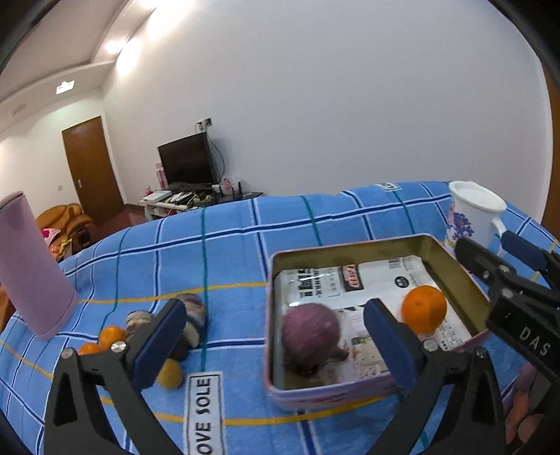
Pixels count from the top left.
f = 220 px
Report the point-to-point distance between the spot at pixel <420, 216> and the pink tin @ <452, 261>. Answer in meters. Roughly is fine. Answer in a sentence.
The straight-line distance between the spot at pixel <420, 216> and the pink tin @ <452, 261> is 0.14 m.

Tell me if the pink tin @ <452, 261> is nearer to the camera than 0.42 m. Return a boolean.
true

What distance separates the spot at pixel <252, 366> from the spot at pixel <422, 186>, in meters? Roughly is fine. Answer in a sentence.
From the spot at pixel <252, 366> to the spot at pixel <422, 186> it is 0.39 m.

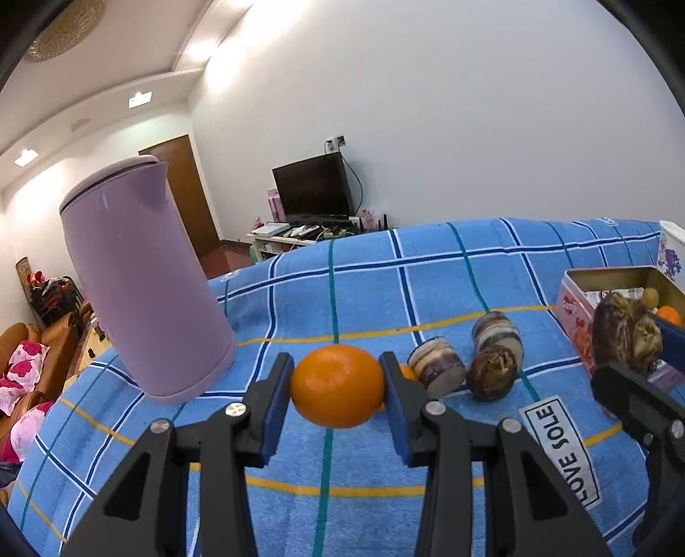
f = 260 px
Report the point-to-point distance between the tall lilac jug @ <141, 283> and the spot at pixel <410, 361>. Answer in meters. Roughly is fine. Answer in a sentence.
The straight-line distance between the tall lilac jug @ <141, 283> and the spot at pixel <410, 361> is 0.23 m.

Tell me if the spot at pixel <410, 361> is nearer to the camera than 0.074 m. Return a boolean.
false

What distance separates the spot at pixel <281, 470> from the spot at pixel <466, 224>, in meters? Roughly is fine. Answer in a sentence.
From the spot at pixel <281, 470> to the spot at pixel <466, 224> it is 0.33 m.

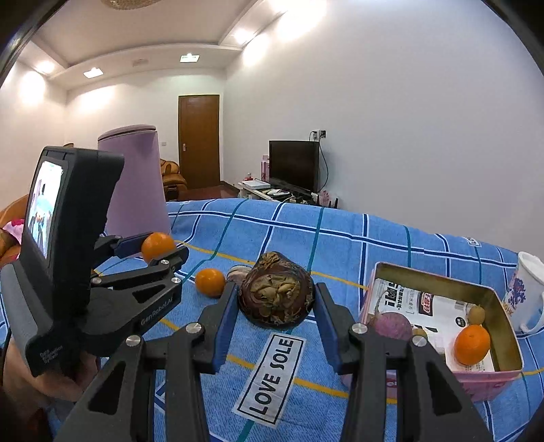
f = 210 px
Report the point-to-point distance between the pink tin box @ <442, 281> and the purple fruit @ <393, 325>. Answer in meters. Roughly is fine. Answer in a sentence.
The straight-line distance between the pink tin box @ <442, 281> and the purple fruit @ <393, 325> is 0.14 m.

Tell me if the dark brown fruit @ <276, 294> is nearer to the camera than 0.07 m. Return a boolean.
false

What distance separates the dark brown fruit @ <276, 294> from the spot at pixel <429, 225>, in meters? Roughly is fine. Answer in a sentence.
From the dark brown fruit @ <276, 294> to the spot at pixel <429, 225> it is 1.34 m.

